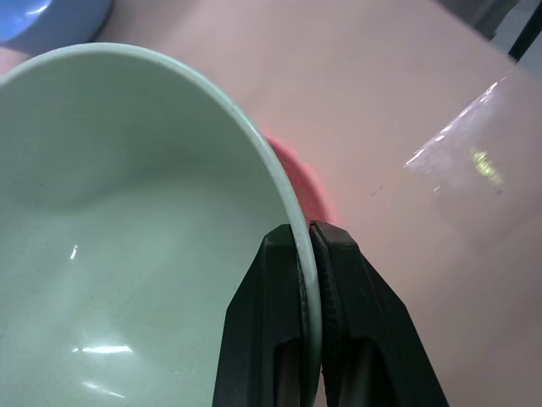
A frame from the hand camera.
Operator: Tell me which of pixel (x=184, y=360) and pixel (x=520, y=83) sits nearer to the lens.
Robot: Pixel (x=184, y=360).
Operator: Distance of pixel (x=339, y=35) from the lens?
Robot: Approximately 21.2 cm.
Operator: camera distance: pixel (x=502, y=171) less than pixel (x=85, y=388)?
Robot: No.
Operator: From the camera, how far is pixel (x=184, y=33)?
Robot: Approximately 26.5 cm.
